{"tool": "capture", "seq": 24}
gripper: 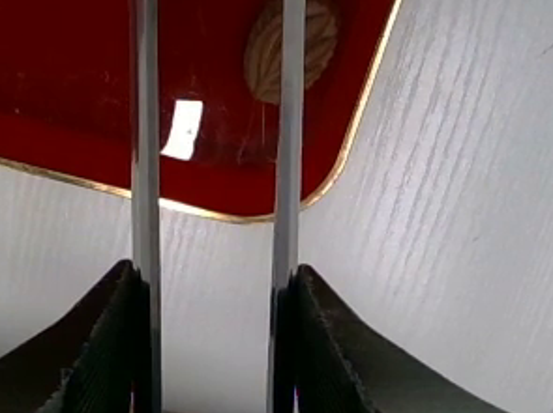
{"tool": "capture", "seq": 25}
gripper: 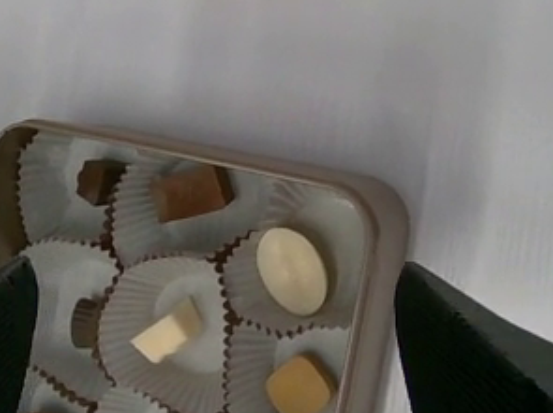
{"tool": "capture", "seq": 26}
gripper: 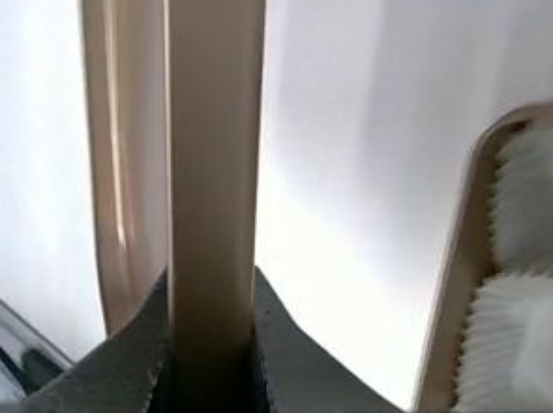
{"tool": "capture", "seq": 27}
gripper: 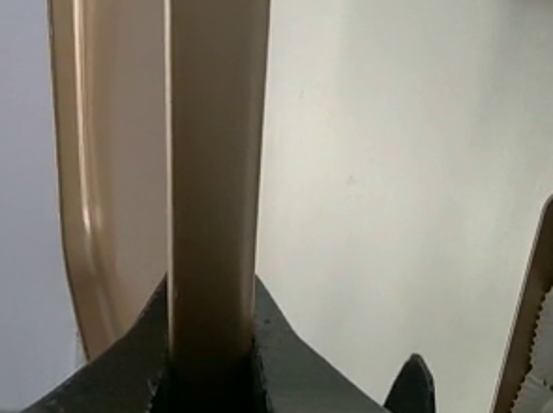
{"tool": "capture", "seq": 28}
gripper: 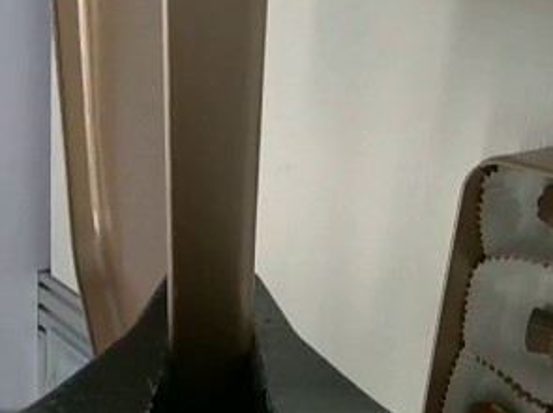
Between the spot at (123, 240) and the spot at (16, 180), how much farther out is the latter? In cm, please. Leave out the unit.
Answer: 56.3
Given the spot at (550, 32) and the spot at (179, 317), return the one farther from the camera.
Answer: spot at (550, 32)
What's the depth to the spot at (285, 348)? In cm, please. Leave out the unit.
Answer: 10.0
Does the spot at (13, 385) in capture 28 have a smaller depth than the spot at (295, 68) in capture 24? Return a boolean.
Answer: false
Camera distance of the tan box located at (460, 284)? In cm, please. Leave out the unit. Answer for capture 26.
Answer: 25.1
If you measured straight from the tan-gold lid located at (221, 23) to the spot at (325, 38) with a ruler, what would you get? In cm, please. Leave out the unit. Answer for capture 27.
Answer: 49.8
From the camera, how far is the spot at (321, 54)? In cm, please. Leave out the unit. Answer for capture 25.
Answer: 32.8
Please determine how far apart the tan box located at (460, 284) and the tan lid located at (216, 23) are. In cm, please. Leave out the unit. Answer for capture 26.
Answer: 18.9
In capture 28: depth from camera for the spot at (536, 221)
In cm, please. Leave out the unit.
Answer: 40.5
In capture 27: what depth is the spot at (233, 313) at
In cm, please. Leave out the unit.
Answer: 9.7
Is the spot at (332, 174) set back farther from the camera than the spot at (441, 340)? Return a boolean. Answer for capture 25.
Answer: true
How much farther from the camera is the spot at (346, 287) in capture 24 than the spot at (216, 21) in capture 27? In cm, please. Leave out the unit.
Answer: 17.5
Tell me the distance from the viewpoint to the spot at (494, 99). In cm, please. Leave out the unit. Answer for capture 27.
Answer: 46.3
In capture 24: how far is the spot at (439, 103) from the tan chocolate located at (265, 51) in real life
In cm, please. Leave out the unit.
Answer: 6.1
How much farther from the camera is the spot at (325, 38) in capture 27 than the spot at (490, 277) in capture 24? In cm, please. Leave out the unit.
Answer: 30.8
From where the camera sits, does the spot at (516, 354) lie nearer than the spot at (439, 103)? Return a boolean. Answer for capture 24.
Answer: false
